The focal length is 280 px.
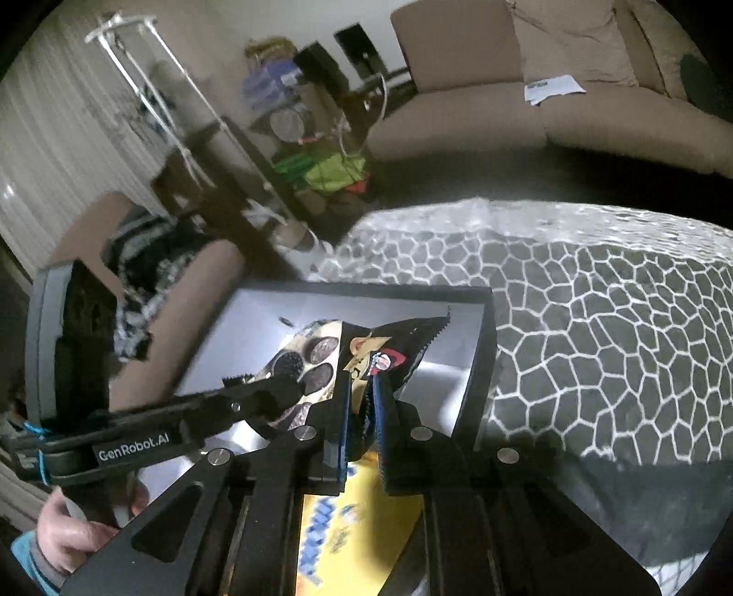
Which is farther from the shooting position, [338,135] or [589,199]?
[338,135]

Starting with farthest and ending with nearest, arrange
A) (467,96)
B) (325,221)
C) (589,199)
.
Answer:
1. (325,221)
2. (467,96)
3. (589,199)

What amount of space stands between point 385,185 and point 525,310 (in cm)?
89.9

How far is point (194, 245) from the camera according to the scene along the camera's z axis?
814mm

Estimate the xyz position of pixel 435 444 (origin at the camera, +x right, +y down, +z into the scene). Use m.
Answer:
(0.023, 0.042, 0.075)

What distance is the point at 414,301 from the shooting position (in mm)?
187

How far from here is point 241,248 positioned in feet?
2.678

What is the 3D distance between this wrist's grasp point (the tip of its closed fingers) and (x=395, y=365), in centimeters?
1.7

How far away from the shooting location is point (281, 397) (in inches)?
5.70

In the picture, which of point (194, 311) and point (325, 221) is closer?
point (194, 311)

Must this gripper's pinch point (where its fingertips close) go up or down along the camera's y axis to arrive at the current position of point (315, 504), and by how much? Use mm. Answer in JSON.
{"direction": "down", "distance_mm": 103}

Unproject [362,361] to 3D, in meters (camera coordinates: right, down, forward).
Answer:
(0.001, 0.029, 0.137)

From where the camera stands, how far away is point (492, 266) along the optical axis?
0.301m

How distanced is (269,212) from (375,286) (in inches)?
43.08

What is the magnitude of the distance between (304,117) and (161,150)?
2.574ft

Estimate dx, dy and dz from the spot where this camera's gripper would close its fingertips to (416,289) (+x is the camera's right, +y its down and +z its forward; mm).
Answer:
(36, -46, 55)

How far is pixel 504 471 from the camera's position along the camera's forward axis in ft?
0.197

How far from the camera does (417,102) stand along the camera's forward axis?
37.83 inches

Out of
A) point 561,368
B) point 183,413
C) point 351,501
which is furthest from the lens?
point 561,368

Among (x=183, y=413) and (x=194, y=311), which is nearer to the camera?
(x=183, y=413)

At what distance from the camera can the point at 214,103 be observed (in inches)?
46.59

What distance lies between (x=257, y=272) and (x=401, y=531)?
85.3 centimetres

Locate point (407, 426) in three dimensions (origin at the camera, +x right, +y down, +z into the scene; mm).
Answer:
(15, 40, 85)

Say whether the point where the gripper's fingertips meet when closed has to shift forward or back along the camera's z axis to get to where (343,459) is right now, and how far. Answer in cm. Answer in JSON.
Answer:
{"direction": "back", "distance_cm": 5.8}

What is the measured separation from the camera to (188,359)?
26.09 inches

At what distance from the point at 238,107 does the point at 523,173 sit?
1.616 m

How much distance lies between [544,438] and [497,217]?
287 mm
